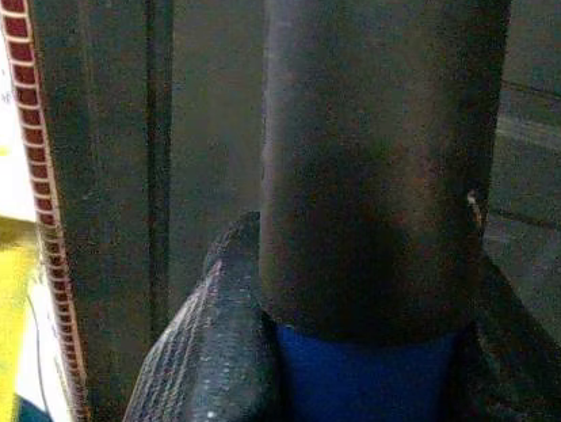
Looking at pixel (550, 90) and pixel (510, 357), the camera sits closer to pixel (510, 357).
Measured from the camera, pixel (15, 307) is 18.1 in away.
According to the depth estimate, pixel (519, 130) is 16.4 in from the camera.
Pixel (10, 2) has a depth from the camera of 14.8 in.
